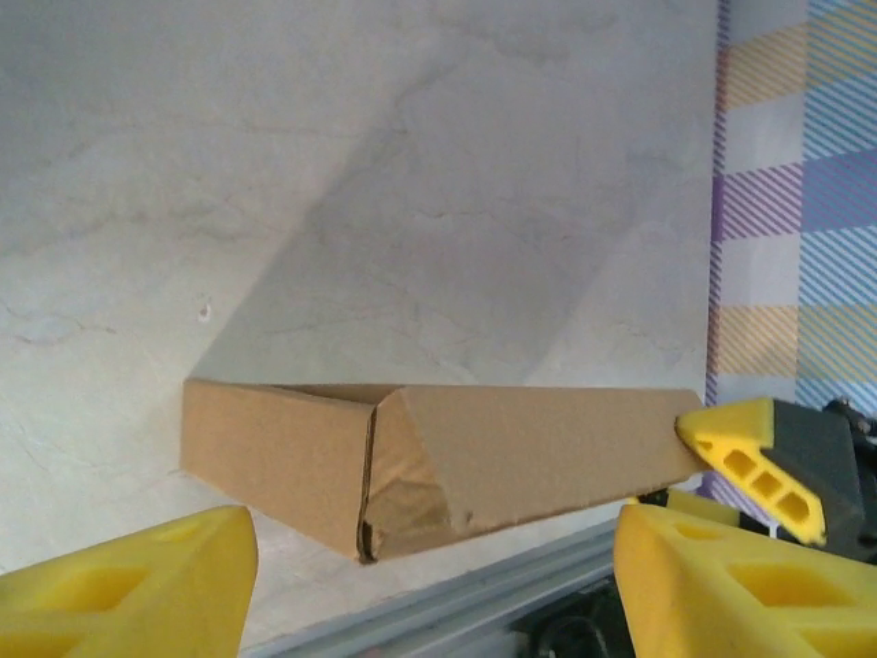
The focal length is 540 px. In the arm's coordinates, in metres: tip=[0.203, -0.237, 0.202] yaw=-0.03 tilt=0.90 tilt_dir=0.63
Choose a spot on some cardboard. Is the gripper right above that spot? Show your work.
Cardboard: pixel (381, 472)
Spot straight below the gripper: (124, 432)
Offset right in the picture ≈ 0.020 m
Offset up in the picture ≈ 0.002 m
Picture right, in the arm's axes = (cos(yaw), sin(yaw)) = (cos(-0.03), sin(-0.03)) = (1.000, -0.030)
Picture up, in the arm's axes = (-sin(yaw), cos(yaw)) = (0.030, 1.000)
Move = offset right × picture right + offset up × picture up = 0.020 × (1.000, -0.030) + 0.002 × (0.030, 1.000) = (0.020, 0.001) m
Goal = tip + move = (0.203, -0.237) + (0.020, 0.001) = (0.223, -0.236) m
Distance to move = √(0.020² + 0.001²) = 0.02002 m
Lined up (within 0.02 m)? 0.02002 ≥ 0.02, so no
